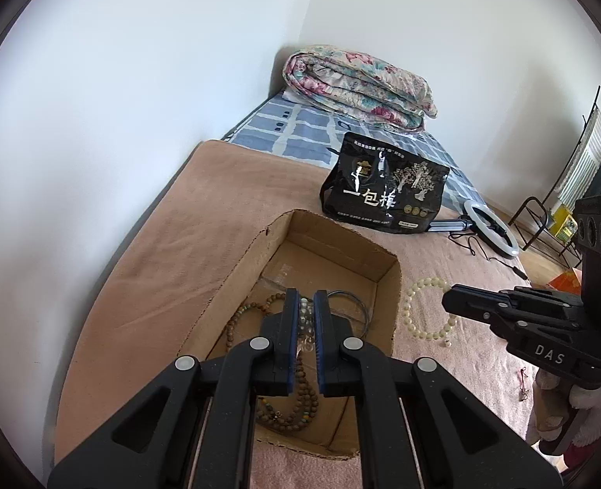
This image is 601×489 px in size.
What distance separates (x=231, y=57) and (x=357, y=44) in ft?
3.598

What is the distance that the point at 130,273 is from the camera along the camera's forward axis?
0.835 feet

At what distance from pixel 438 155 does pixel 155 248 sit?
4.190 feet

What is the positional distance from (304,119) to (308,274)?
2.318 feet

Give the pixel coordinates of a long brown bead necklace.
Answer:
[241,321]

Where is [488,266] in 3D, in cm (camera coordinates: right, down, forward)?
(46.7, 6.1, 46.4)

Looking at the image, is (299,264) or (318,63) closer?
(299,264)

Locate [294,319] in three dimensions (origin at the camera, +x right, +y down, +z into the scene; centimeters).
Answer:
(-0.3, 3.1, 9.7)

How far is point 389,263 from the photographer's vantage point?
0.316 m

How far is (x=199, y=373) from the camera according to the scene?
0.069m

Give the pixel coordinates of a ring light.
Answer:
(490, 231)

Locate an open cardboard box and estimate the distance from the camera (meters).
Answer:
[331,227], 0.324 meters

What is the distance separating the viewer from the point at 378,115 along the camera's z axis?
96.7 centimetres

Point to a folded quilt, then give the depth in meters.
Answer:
(358,91), 0.897 meters

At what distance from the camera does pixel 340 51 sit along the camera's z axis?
780 millimetres

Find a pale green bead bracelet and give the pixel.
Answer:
[414, 313]

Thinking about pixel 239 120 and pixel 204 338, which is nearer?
pixel 204 338

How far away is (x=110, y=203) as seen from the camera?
9.64 inches

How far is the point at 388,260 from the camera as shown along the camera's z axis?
0.313 metres

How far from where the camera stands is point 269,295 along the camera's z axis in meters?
0.291

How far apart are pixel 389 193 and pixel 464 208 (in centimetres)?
40.0

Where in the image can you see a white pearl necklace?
(304, 321)

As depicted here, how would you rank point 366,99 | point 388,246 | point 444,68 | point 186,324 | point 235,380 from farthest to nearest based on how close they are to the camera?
1. point 444,68
2. point 366,99
3. point 388,246
4. point 186,324
5. point 235,380
